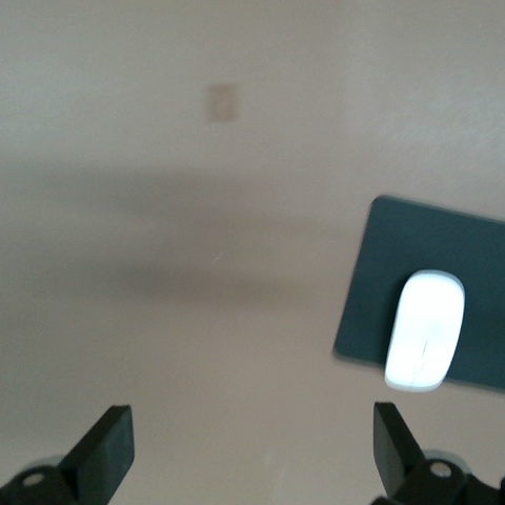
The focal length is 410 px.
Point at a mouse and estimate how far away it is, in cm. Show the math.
Location: (430, 309)
Edge pixels: (393, 324), (458, 338)
Apparent size = sqrt((458 - 393)^2 + (338 - 324)^2) = 66 px
Real size: about 6.0 cm
Distance from the camera = focal length * real size / apparent size = 410 * 6.0 / 66 = 37.3 cm
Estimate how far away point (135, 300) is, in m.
0.38
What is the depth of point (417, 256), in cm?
36.6
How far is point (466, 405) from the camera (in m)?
0.40
